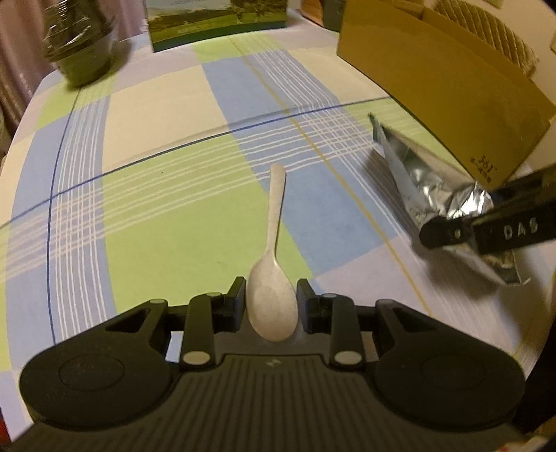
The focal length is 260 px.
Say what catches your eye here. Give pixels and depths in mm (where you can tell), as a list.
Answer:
- dark plastic-wrapped container [83,46]
- green landscape-print box [216,21]: 368 mm
- speckled white spoon [275,264]: 177 mm

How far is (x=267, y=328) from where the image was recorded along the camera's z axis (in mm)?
149

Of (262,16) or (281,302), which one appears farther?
(262,16)

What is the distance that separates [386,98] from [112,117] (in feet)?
1.249

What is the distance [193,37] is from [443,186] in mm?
474

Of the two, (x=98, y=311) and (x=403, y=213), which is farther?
(x=403, y=213)

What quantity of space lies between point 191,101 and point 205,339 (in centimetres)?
30.0

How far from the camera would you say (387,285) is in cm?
18.6

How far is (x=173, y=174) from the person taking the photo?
0.232m

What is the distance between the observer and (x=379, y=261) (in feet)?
0.644

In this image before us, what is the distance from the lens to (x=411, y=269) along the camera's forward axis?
0.193m

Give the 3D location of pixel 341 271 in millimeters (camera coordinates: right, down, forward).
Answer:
(51, 37, 191)

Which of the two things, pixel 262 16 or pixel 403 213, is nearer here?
pixel 403 213

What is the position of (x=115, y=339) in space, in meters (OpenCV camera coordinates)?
(-0.047, 0.034, 0.060)

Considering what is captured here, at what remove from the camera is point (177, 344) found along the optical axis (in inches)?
6.03

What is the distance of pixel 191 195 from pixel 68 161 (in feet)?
0.597

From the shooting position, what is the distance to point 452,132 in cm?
25.5

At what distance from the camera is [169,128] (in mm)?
263
